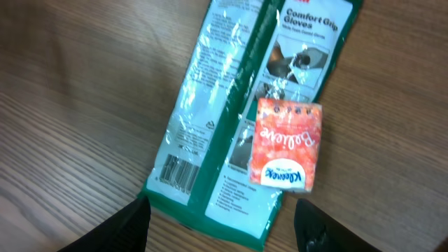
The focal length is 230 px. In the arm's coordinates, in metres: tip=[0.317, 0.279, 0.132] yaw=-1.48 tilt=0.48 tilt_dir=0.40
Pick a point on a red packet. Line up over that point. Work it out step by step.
Red packet: pixel (288, 125)
Where the gripper would land: (243, 164)
Gap right in the picture ~ 0.040 m
Gap up in the picture ~ 0.038 m
Picture right, in the arm's axes = (cos(yaw), sin(yaw)) = (cos(-1.48), sin(-1.48)) = (0.091, -0.996)
Picture up, in the arm's axes = (-sin(yaw), cos(yaw)) = (0.996, 0.091)
Move = gap right * picture right + gap up * picture up = 0.040 * (0.091, -0.996) + 0.038 * (0.996, 0.091) = (0.041, -0.036) m
Goal = tip + move = (0.317, 0.279) + (0.041, -0.036) = (0.358, 0.243) m
Length of the move = sqrt(0.041**2 + (-0.036)**2) = 0.055 m
Lined up before moving (within 0.02 m)? 0.055 >= 0.02, so no
